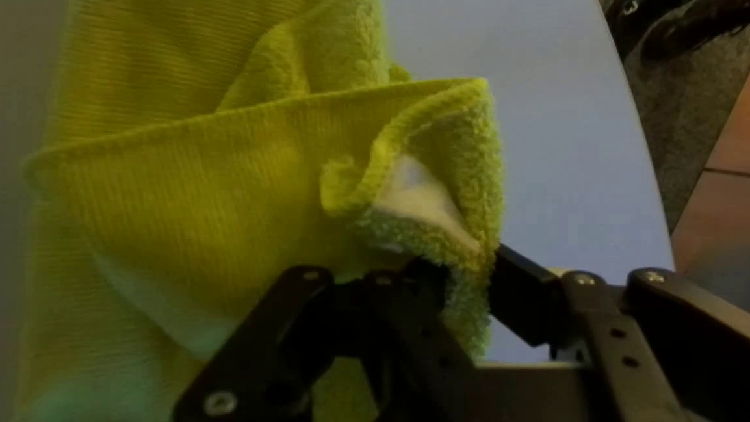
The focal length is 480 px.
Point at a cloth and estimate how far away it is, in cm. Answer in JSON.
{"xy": [215, 182], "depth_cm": 13.7}
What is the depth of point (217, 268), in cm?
13.5
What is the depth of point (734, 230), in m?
1.244
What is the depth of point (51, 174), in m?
0.127
